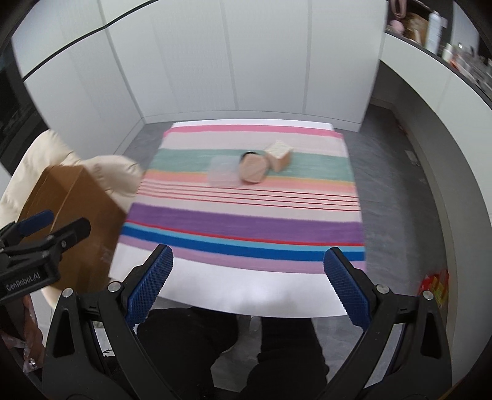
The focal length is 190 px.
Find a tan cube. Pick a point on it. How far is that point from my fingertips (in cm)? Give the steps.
Where the fingertips would meet: at (248, 246), depth ≈ 12.9 cm
Tan cube: at (277, 153), depth ≈ 41.8 cm
Forward = object depth − fingertip depth = 41.8 − 12.9 = 28.9 cm
Right of the fingertips ≈ 6.7 cm
Down from the fingertips ≈ -12.9 cm
Total distance = √(forward² + right² + down²) = √(28.9² + 6.7² + (-12.9)²) = 32.3 cm
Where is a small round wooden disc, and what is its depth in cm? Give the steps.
Location: (253, 166)
Opposite edges: (246, 181), (259, 155)
Apparent span = √((259 − 246)² + (181 − 155)²) = 29 px
Actual span ≈ 6.7 cm
Depth = focal length × actual span ÷ apparent span = 190 × 6.7 ÷ 29 = 43.9 cm
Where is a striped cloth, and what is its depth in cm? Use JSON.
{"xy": [279, 224], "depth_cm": 37.9}
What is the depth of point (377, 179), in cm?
95.1
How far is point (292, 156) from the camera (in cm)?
47.9
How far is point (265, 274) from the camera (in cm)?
32.6
